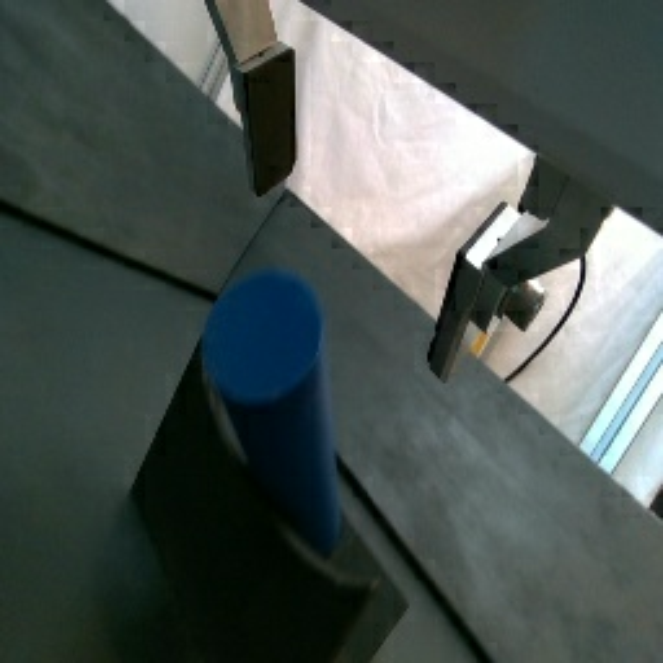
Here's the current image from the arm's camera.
- more distant: pixel (646, 545) or pixel (211, 60): Pixel (211, 60).
- more distant: pixel (565, 379) or pixel (376, 260): Pixel (376, 260).
- more distant: pixel (374, 141) or pixel (213, 363): Pixel (374, 141).
- pixel (436, 291) camera range: 60.6 cm.
